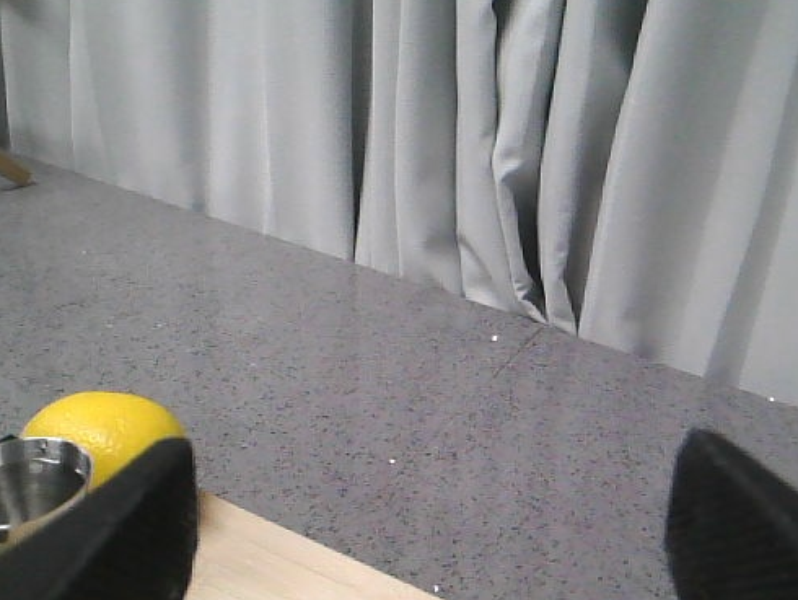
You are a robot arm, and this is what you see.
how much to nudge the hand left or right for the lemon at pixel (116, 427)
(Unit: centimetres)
left: 15.4 centimetres
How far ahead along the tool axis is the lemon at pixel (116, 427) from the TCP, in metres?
roughly 0.235 metres
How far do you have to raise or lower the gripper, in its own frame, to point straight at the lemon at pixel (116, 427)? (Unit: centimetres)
down: 13.2 centimetres
